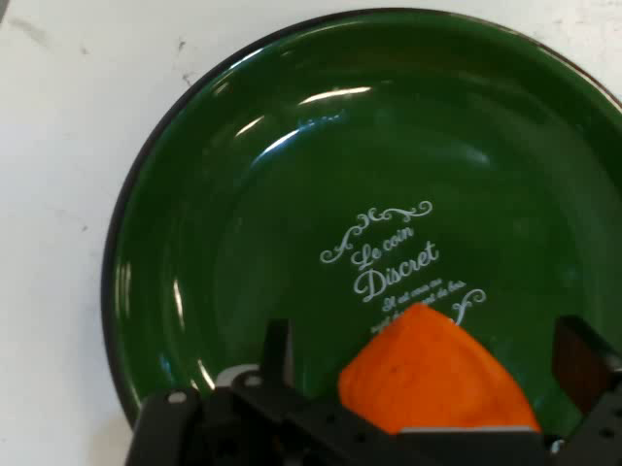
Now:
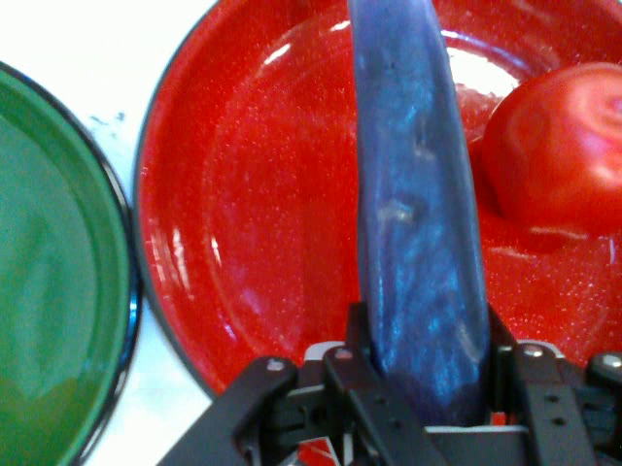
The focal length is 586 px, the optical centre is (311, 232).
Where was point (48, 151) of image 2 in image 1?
[581, 137]
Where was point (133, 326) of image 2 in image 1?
out of view
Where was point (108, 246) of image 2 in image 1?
out of view
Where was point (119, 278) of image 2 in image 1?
out of view
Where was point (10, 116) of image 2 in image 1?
[545, 97]
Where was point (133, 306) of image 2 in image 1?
out of view
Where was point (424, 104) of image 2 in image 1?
out of view
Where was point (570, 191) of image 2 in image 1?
out of view
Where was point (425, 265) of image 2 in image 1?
out of view
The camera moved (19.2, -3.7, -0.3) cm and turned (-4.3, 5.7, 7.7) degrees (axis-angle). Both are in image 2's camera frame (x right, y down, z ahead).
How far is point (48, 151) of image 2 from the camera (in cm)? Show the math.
Match in image 1: (581, 137)
Lens distortion: small
Without the rotation = (581, 137) rotated by (4.3, -5.7, -7.7) degrees = (500, 65)
Parallax in x = 500 − 48 = 452 px
Pixels from centre = 500 − 311 = 189 px
Depth = (focal length × move right − pixels from centre × move ahead) / parallax = (586 × 19.2 − 189 × (-0.3)) / 452 = (11251.2 − (-56.7)) / 452 = 11307.9 / 452 = 25.0 cm
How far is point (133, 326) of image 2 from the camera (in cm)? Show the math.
Match in image 1: out of view, so can't triangulate
Depth by eye ≈ 23.4 cm
